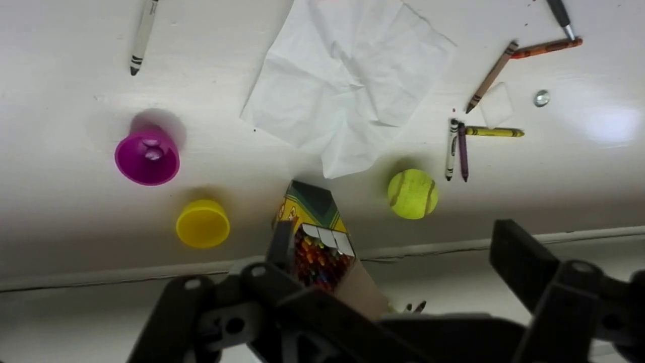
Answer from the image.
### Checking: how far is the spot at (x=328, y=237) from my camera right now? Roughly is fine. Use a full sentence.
The spot at (x=328, y=237) is at a depth of 377 mm.

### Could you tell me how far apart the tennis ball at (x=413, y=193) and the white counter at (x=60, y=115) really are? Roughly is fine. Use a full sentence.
distance from the tennis ball at (x=413, y=193) to the white counter at (x=60, y=115) is roughly 377 mm

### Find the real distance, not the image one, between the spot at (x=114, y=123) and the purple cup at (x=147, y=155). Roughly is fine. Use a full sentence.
As the crow flies, the spot at (x=114, y=123) to the purple cup at (x=147, y=155) is 43 mm.

